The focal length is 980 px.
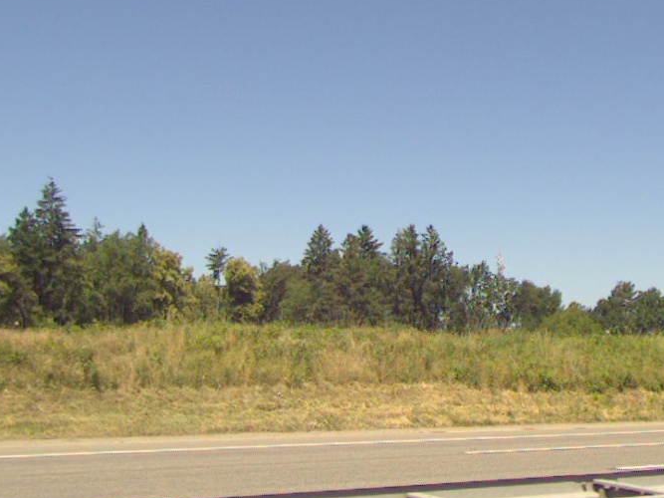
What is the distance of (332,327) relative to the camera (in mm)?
30497

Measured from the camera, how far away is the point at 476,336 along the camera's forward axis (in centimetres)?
3233

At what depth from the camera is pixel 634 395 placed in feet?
105

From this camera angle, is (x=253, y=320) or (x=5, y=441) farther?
(x=253, y=320)

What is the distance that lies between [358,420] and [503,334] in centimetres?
986

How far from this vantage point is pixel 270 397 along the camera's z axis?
25597mm

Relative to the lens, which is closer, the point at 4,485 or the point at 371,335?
the point at 4,485

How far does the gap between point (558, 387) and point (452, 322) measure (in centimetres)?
446

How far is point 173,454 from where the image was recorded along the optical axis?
1550 centimetres

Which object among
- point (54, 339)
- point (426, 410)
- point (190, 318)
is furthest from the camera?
point (190, 318)

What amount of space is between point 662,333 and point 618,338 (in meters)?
2.71

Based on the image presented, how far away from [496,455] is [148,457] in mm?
5423

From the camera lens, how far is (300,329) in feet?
97.9

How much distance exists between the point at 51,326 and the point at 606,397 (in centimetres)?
1737

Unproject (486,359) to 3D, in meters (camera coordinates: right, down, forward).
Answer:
(4.90, 3.35, 30.77)

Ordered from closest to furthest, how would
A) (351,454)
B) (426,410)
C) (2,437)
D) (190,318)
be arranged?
(2,437)
(351,454)
(426,410)
(190,318)

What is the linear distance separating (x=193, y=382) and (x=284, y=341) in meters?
3.45

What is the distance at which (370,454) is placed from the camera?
1509 cm

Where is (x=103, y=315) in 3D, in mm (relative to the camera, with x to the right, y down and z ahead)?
(-6453, 1824, 27897)

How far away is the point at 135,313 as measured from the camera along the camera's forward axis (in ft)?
92.0

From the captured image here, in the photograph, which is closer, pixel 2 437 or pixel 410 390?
pixel 2 437

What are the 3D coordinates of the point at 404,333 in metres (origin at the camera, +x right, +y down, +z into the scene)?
(2.36, 2.62, 31.40)

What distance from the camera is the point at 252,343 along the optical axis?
28.2 metres
